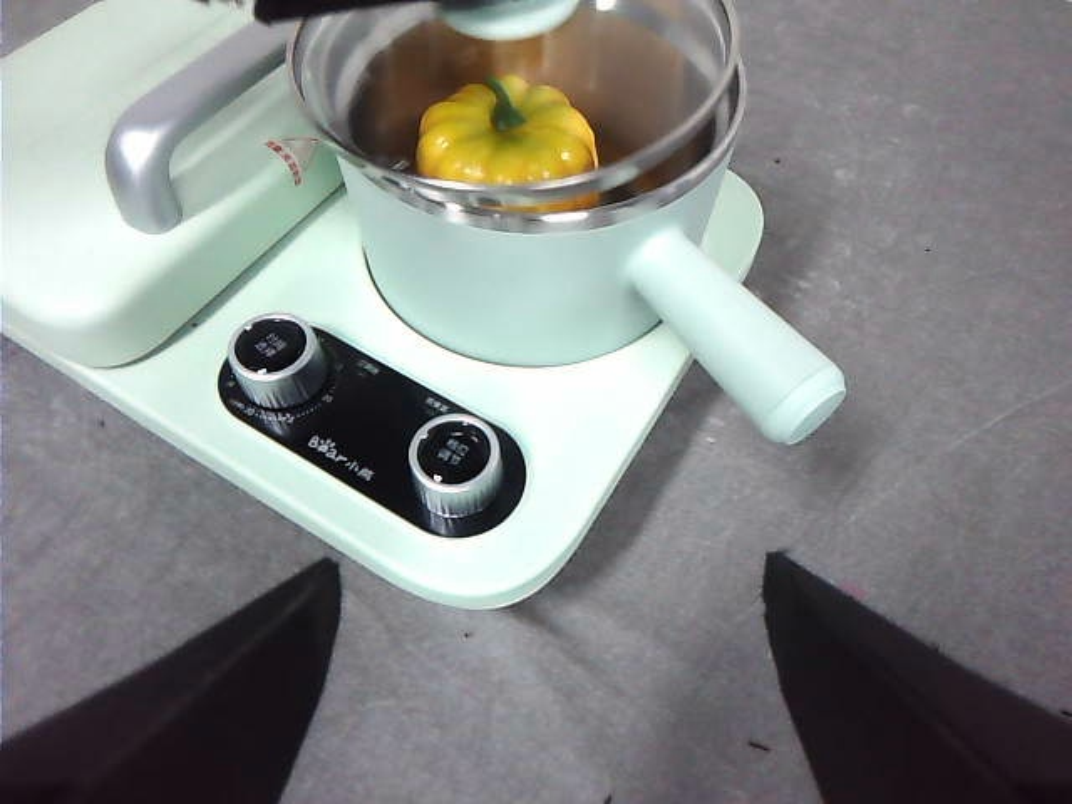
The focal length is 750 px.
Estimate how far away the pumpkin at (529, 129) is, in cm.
32.5
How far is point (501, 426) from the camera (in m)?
0.301
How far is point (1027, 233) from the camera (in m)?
0.444
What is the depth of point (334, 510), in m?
0.279
